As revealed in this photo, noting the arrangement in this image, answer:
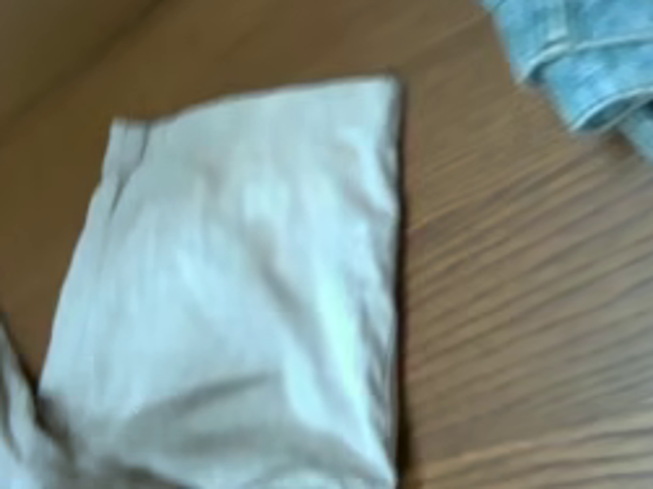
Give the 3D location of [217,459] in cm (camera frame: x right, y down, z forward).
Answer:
(-6.7, 13.1, 51.2)

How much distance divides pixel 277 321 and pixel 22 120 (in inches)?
13.94

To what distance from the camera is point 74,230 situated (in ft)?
2.124

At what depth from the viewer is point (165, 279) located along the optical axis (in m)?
0.570

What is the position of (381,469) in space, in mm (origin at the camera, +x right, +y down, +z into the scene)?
(29, 117, 435)

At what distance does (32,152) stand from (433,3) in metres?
0.386

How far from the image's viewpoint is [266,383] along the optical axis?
49.6 centimetres

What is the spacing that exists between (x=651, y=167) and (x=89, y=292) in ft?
1.341

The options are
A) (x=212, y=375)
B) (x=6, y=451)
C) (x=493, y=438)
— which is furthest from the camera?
(x=6, y=451)

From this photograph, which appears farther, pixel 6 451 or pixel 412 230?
pixel 6 451

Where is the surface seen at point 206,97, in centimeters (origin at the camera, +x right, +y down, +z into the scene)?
(-8.1, -9.9, 57.7)

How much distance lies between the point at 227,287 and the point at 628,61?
0.284m

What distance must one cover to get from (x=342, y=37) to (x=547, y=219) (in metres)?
0.181

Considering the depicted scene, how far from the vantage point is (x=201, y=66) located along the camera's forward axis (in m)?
0.586

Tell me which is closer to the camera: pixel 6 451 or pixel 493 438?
pixel 493 438

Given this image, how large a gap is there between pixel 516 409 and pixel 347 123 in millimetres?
192

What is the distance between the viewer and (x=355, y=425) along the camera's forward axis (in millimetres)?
450

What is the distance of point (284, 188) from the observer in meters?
0.515

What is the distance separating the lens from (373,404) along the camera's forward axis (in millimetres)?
445

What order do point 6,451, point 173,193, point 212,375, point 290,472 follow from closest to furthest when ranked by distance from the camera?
point 290,472 → point 212,375 → point 173,193 → point 6,451

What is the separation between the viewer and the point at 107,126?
643 mm

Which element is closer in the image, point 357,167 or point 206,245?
point 357,167

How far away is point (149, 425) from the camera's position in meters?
0.555
